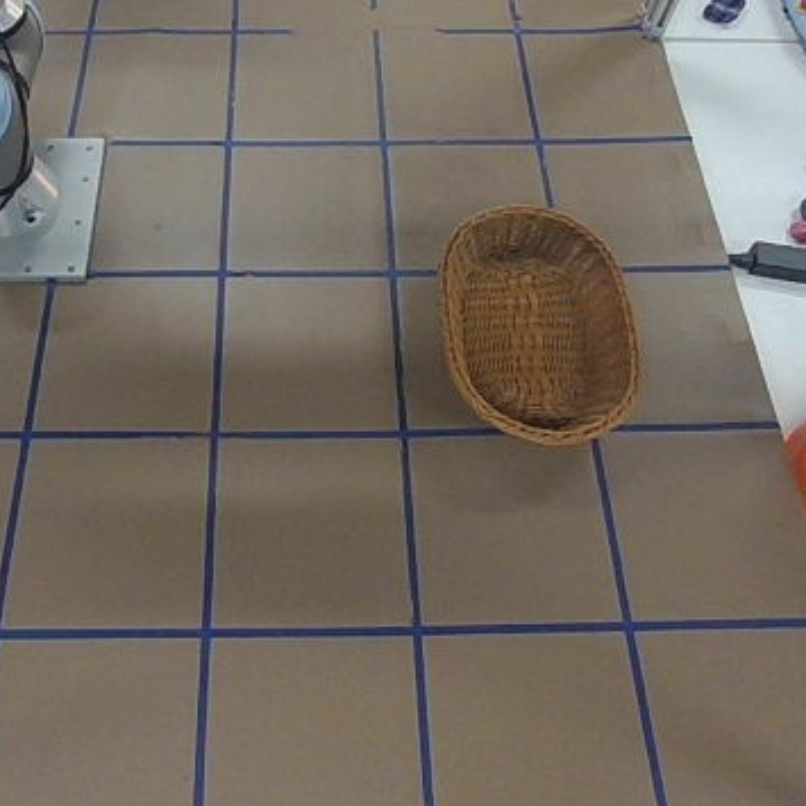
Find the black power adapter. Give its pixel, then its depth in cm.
(766, 255), 125.9 cm
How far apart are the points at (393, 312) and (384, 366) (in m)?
0.085
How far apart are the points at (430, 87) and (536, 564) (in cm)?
76.7
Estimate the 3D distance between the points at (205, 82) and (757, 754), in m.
1.165
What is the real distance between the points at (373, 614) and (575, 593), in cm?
23.5
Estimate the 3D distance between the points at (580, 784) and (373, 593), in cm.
28.3
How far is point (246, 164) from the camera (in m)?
1.281
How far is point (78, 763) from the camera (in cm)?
88.5
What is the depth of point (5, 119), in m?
1.045
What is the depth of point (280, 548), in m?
0.994
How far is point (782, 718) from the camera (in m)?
0.898
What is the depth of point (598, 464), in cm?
103.8
